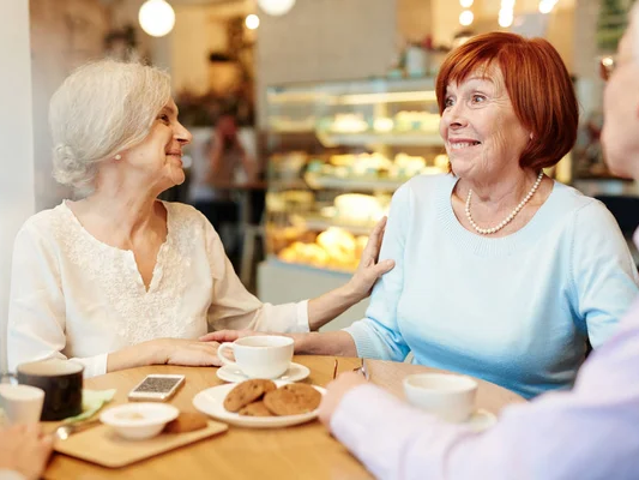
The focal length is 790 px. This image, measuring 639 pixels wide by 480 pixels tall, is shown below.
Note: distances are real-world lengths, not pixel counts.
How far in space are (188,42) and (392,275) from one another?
910cm

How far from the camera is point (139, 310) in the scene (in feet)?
7.15

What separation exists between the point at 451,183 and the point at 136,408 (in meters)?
1.30

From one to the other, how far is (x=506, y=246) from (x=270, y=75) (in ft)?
18.9

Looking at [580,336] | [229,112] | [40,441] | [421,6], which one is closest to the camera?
[40,441]

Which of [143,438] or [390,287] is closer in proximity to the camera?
[143,438]

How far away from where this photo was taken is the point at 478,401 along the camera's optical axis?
1577 mm

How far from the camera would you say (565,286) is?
79.4 inches

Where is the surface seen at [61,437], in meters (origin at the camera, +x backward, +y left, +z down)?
(-1.38, 0.45, 0.35)

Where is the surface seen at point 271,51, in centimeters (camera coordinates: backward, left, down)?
(-751, 46, -181)

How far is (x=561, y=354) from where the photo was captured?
208 cm

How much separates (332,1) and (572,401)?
6.41m

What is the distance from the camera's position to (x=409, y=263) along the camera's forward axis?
7.58 ft

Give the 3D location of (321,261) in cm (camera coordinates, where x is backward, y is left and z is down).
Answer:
(-548, -2, 15)

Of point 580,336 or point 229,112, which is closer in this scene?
point 580,336

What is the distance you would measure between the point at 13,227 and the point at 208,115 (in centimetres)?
705

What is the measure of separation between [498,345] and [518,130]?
60cm

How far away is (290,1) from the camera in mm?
6392

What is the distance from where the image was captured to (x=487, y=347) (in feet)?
6.76

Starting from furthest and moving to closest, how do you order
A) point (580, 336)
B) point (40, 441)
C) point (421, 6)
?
point (421, 6) > point (580, 336) > point (40, 441)

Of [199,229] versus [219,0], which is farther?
[219,0]

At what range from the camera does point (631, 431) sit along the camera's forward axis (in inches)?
37.0

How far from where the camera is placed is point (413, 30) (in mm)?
6584
